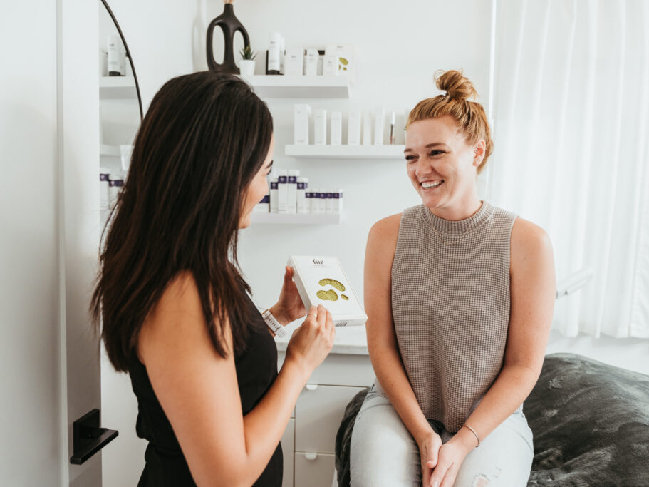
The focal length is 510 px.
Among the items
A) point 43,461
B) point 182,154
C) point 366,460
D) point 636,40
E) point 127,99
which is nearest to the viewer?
point 182,154

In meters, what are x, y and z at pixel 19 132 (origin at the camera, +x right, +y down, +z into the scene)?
(-0.50, -0.18, 0.83)

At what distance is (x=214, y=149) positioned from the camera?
0.78 m

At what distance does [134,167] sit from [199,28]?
1.96m

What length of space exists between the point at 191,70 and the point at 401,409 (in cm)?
182

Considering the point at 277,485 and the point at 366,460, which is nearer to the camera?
the point at 277,485

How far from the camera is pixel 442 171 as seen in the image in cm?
149

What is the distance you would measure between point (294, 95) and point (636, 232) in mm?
1691

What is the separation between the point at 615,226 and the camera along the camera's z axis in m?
2.37

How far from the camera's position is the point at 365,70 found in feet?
8.29

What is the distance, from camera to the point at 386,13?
8.19 ft

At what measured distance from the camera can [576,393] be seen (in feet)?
5.76

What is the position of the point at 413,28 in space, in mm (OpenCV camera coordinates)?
(431, -1042, 2492)

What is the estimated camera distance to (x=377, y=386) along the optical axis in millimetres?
1583

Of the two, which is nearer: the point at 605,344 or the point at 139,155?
the point at 139,155

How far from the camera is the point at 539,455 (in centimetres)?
158

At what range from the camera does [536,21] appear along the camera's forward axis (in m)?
2.32

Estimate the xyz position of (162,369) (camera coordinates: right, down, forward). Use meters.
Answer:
(-0.23, 0.18, 0.74)

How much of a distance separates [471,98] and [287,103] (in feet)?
3.98

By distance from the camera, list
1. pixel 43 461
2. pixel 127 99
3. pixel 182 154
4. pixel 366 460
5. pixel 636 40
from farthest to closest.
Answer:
pixel 636 40 > pixel 127 99 > pixel 366 460 > pixel 43 461 > pixel 182 154

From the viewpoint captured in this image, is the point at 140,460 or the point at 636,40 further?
the point at 636,40

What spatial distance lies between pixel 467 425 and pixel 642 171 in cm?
163

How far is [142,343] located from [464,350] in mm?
959
